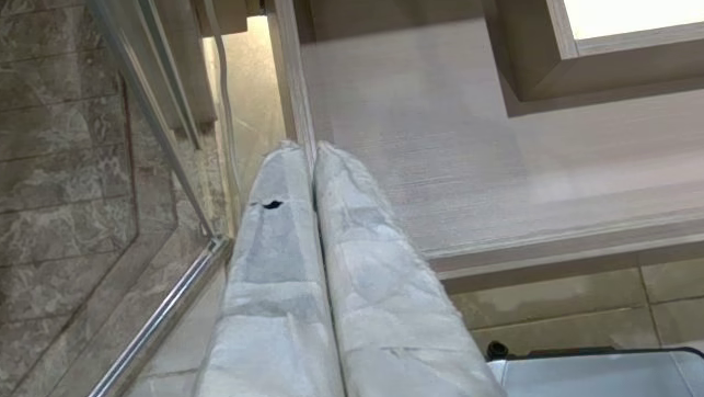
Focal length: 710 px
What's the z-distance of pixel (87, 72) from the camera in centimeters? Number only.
98.1
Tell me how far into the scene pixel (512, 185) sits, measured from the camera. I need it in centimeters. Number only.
76.8
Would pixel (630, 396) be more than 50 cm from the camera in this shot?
yes
